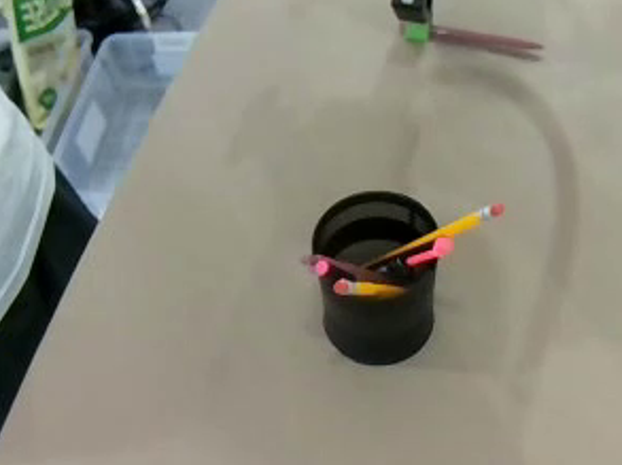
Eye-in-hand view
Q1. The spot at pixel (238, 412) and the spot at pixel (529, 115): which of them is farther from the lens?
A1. The spot at pixel (529, 115).

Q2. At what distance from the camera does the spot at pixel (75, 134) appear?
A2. Approximately 184.0 cm.

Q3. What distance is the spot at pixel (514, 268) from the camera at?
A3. Approximately 58.5 cm.

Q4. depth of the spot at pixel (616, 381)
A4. Approximately 52.4 cm.

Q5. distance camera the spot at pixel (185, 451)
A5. Approximately 52.6 cm.

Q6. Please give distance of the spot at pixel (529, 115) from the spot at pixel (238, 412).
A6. Approximately 36.7 cm.

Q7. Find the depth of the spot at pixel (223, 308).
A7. Approximately 58.8 cm.

